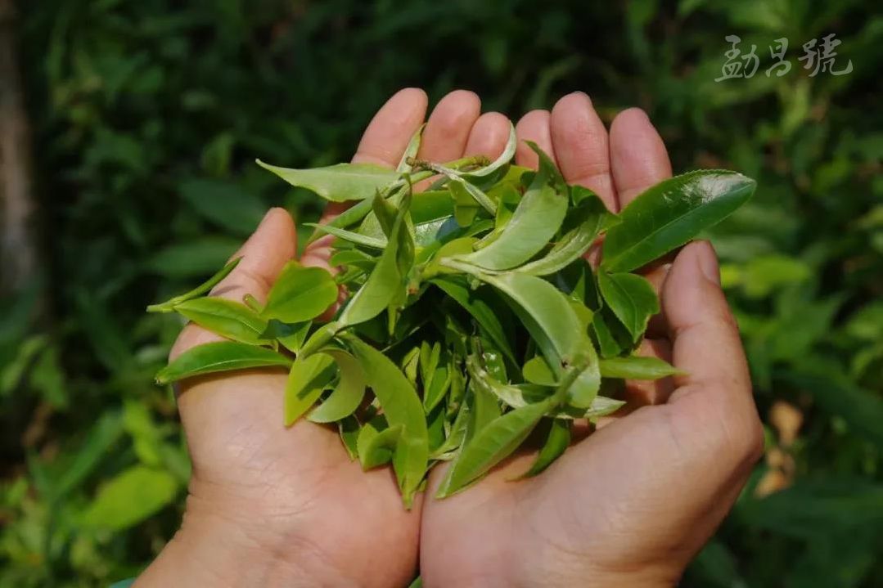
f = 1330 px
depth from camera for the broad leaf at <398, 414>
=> Around 39.3cm.
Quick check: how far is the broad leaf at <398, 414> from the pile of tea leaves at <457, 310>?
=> Around 4.1cm.
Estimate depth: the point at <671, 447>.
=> Around 36.1cm.
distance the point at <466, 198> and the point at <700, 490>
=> Around 11.6cm.
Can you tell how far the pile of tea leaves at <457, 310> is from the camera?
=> Around 41.3cm.
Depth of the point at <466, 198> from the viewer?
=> Around 41.4cm.
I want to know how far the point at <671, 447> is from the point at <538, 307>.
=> Around 5.5cm.
